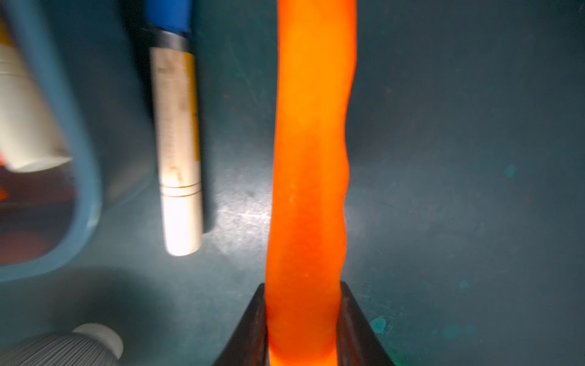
Is the camera closer to the point at (445, 233) than to the point at (330, 57)? (yes/no) Answer: no
Tell me if the point at (488, 138) is beyond 80 mm from the camera. (yes/no) Answer: yes
Please tell me the depth of the point at (482, 42) as seen from the camera. [mm] Answer: about 138 mm
Distance of the point at (77, 58) from the lens? [mm] Answer: about 84 mm
camera distance: the point at (205, 214) less than the point at (57, 84)? (yes/no) Answer: no
how far the point at (77, 58) from the point at (57, 84)
[mm] Answer: about 19 mm
Please give distance of the point at (482, 42) from the point at (445, 233). [mm] Answer: about 135 mm
